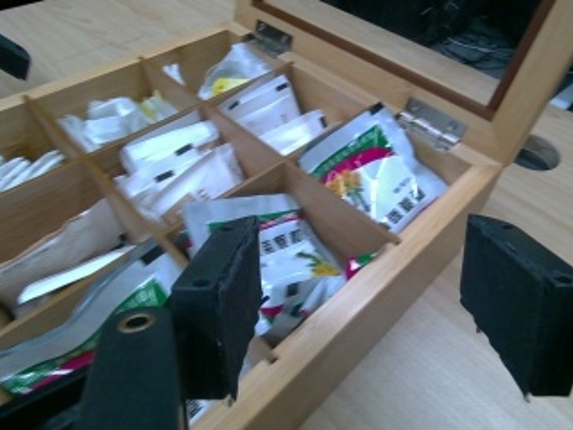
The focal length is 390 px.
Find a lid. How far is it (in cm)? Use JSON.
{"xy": [389, 65], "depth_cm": 23.0}
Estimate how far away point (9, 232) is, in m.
0.181
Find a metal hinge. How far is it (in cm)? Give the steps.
Pixel: (423, 120)
Edge pixels: (404, 111), (459, 140)
Span in pixels = √((459 − 404)² + (140 − 111)²) = 62 px
Physical span ≈ 3.6 cm
Distance from the camera = focal length × physical span ÷ span in pixels = 390 × 3.6 ÷ 62 = 22.6 cm
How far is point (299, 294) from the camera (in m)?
0.155
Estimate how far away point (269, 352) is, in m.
0.131
